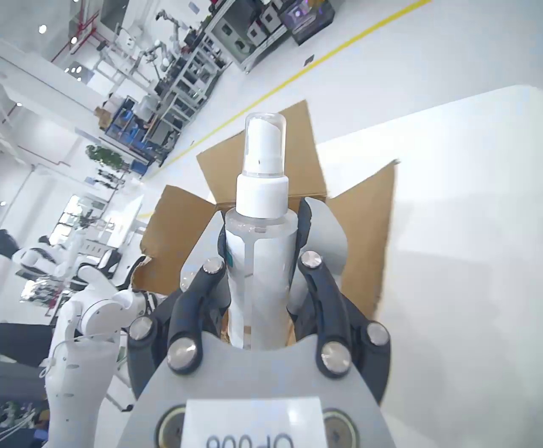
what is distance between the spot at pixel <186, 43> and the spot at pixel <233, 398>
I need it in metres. 5.99
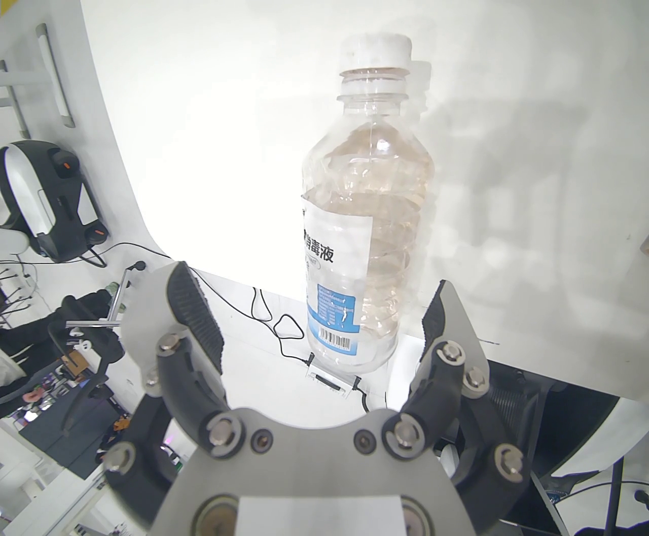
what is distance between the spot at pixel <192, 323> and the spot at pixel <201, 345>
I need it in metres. 0.01
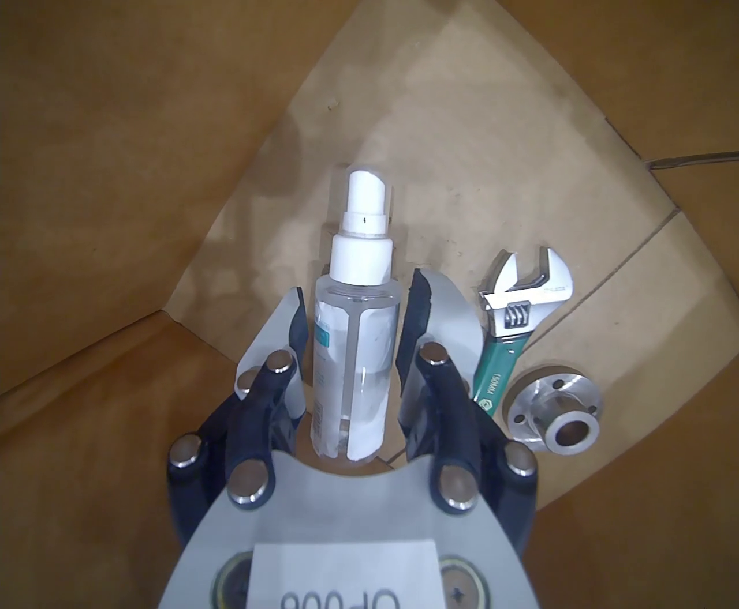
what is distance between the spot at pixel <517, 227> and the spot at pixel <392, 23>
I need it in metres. 0.11
